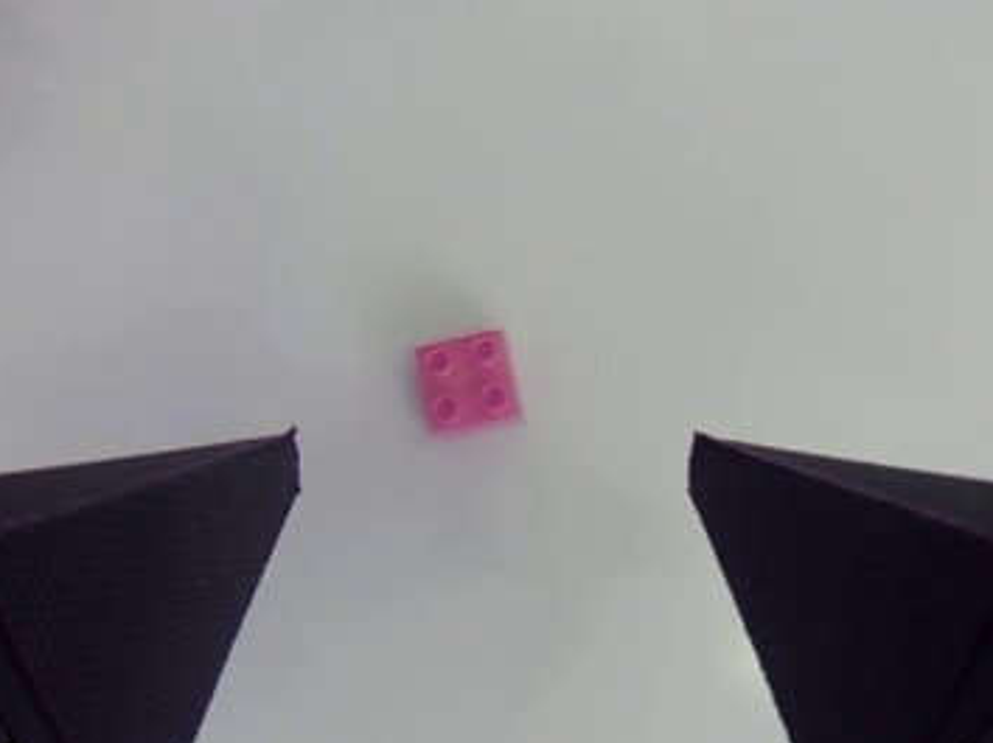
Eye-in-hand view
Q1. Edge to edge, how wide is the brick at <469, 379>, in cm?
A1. Best guess: 3.1 centimetres.

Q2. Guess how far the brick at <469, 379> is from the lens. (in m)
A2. The camera is 0.215 metres from the brick at <469, 379>.

